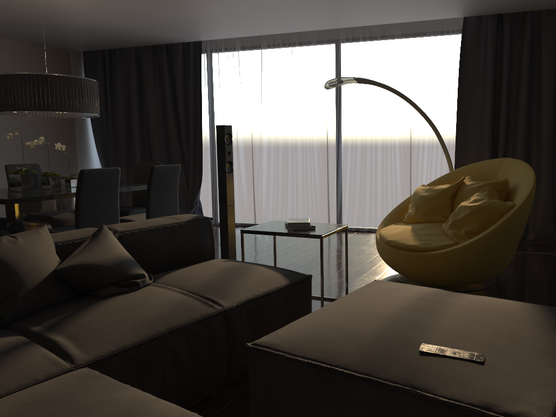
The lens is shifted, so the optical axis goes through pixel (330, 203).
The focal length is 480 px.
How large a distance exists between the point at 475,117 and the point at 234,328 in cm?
416

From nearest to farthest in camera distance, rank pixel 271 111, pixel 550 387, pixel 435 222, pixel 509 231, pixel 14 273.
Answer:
pixel 550 387
pixel 14 273
pixel 509 231
pixel 435 222
pixel 271 111

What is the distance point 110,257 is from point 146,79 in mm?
5187

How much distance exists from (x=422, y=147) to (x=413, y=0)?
73.1 inches

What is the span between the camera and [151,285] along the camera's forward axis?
233 cm

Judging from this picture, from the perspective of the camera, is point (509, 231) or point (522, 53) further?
point (522, 53)

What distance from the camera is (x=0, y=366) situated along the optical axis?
1.51 meters

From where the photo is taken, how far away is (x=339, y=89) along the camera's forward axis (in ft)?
20.1

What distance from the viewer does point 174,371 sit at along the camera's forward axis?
1.89m

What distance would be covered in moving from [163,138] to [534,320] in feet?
20.1

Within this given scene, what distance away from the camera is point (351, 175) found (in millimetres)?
6299

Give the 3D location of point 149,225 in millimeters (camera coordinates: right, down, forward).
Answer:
(-1052, 127, 2778)

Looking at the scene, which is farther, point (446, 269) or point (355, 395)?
point (446, 269)

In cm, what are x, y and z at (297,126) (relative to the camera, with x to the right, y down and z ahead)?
(-44, -104, 638)

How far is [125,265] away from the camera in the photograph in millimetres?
2262

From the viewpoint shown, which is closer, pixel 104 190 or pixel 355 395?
pixel 355 395

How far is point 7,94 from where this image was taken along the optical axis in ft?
12.6

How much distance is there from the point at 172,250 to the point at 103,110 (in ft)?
16.9

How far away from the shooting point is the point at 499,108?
17.5 feet

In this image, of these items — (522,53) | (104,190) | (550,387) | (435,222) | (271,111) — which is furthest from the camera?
(271,111)

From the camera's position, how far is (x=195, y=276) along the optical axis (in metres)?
2.48

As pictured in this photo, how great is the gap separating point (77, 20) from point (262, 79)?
87.7 inches

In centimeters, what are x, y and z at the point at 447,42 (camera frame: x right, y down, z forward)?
(140, -193, 569)
